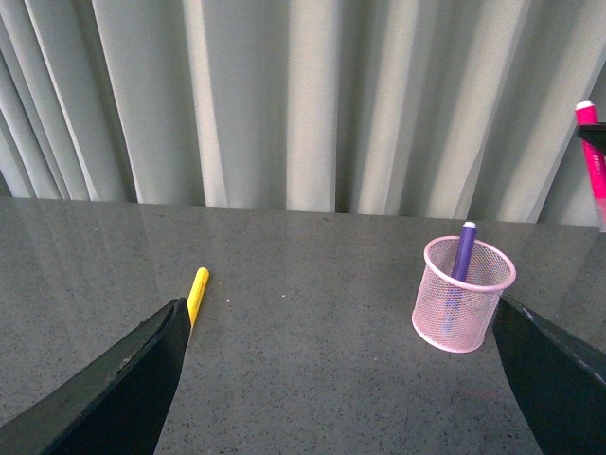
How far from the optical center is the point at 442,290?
0.373 metres

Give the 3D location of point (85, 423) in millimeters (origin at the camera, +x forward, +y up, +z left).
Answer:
(60, -31, 35)

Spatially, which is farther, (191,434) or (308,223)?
(308,223)

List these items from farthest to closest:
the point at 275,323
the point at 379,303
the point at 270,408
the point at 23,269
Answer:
the point at 23,269, the point at 379,303, the point at 275,323, the point at 270,408

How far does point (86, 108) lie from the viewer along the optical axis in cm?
59.1

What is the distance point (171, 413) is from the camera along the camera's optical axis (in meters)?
0.334

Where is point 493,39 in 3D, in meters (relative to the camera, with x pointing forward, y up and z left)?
(0.505, 0.261, -0.258)

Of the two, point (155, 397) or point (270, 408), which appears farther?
point (270, 408)

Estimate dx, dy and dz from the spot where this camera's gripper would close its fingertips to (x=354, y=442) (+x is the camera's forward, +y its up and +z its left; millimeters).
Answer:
(215, -155, -35)

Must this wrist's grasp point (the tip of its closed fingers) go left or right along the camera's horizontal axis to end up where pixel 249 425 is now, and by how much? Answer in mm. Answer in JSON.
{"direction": "left", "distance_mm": 55}

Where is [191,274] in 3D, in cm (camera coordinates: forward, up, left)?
(50.6, -5.5, 14.9)

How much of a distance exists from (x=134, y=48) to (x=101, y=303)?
1.162 ft

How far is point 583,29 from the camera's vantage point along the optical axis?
19.94 inches

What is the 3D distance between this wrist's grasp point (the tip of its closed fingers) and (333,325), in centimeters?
34.3

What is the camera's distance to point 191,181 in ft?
2.283

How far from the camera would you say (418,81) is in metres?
0.558

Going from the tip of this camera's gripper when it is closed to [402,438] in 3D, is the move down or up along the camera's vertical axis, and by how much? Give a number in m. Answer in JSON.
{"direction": "down", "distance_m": 0.154}

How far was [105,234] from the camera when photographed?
587 millimetres

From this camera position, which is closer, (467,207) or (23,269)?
(23,269)

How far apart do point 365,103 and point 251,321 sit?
0.383m

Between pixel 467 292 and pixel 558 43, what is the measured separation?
0.427 m

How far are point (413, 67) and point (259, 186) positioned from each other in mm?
311

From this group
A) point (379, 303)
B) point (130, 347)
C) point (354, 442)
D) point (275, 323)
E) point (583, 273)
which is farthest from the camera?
point (583, 273)

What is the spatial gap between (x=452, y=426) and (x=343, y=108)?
18.19 inches

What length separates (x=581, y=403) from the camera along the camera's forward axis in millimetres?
72

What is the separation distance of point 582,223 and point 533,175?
16.2 cm

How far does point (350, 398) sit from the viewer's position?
1.157 ft
